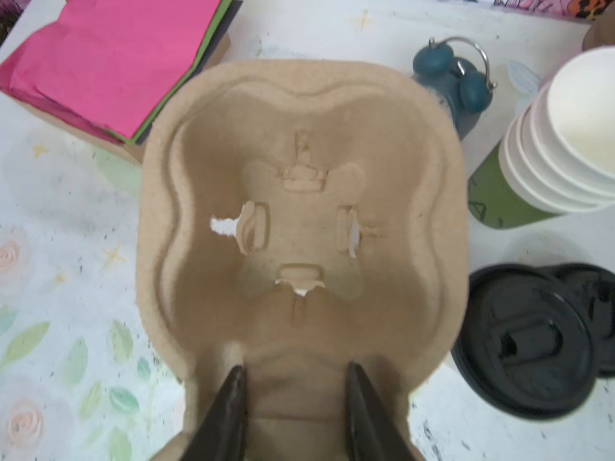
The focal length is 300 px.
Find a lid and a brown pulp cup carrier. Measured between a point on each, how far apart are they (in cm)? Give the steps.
Lid: at (524, 354), depth ~ 17.7 cm
Brown pulp cup carrier: at (320, 149), depth ~ 11.9 cm
Offset in the image plane ~ 16.3 cm
Depth offset = 17.7 - 11.9 = 5.8 cm
Total distance = sqrt(offset in the image plane**2 + depth offset**2) = sqrt(16.3**2 + 5.8**2) = 17.3 cm
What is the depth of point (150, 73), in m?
0.341
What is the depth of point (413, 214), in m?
0.097
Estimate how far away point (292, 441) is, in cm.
8.7
